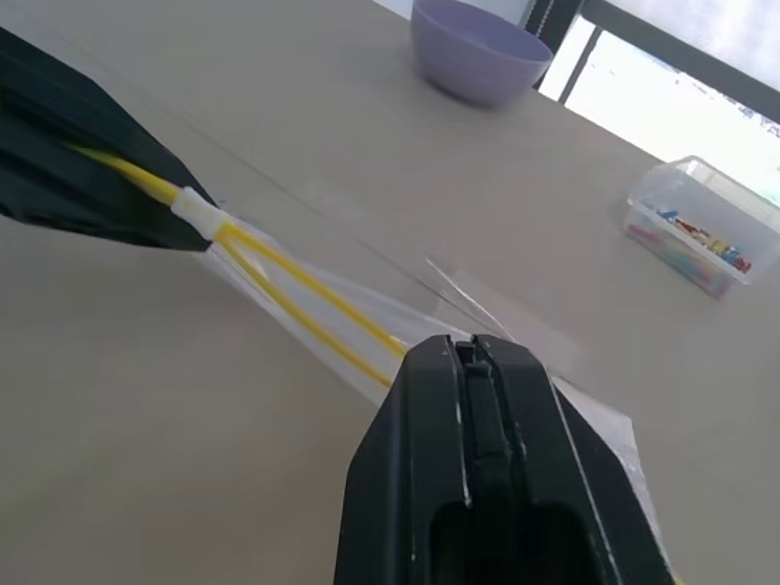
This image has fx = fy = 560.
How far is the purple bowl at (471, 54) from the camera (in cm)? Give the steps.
Actual span ~ 11.8 cm
Endpoints: (410, 27), (534, 82)
Span in the image = sqrt((534 - 410)**2 + (82 - 27)**2) = 136 px
Depth = focal length * actual span / span in the image = 560 * 11.8 / 136 = 48.6 cm
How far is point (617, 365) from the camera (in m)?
0.29
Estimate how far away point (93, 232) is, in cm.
13.4
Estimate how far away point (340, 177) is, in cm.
33.4
